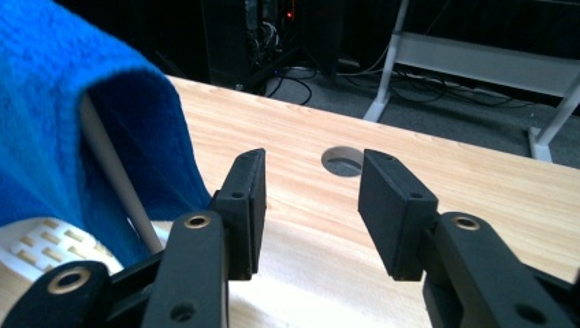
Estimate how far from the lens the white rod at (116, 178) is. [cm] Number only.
12.1
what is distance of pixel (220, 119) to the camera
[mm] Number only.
376
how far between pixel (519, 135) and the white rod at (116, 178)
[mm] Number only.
1753
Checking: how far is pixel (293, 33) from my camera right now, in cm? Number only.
187.6
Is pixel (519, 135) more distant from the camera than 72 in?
no
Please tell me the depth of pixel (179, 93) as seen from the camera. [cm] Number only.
42.7
